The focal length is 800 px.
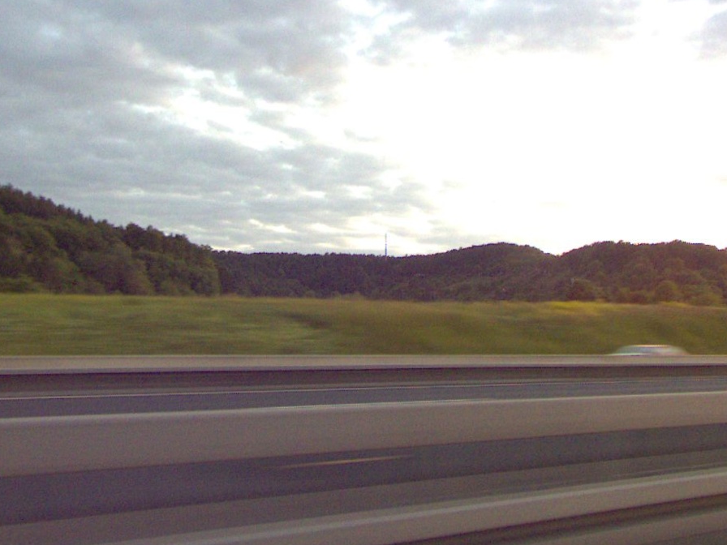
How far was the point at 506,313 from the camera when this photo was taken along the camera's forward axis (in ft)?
216

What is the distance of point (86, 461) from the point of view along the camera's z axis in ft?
8.63

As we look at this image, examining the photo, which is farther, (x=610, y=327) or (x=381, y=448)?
(x=610, y=327)

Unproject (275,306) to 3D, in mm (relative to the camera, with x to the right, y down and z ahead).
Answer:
(-5944, 2162, 53117)

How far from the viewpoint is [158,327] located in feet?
138

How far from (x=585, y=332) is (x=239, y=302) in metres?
27.2

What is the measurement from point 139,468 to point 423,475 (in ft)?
19.4

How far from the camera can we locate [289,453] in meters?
3.19

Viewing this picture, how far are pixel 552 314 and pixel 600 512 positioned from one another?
60.8 metres

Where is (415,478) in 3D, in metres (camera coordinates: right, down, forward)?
(0.53, 2.04, 8.30)

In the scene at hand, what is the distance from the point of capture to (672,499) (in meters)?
4.47

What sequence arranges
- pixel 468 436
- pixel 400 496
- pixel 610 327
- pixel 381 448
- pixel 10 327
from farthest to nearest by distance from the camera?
pixel 610 327
pixel 10 327
pixel 400 496
pixel 468 436
pixel 381 448

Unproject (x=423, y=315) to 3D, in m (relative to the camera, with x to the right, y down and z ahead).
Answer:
(3.98, 2.91, 56.02)

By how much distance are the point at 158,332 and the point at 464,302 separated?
34.4 metres

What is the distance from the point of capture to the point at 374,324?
51048 millimetres

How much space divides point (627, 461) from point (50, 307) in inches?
1422

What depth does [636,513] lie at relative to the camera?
431 centimetres

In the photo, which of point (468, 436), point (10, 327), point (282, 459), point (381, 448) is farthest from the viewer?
point (10, 327)

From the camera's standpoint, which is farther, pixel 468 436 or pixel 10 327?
pixel 10 327

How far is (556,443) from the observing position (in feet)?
14.6

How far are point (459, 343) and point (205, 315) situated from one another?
16976 mm

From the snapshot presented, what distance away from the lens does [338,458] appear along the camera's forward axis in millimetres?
3597

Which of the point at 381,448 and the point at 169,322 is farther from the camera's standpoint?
the point at 169,322
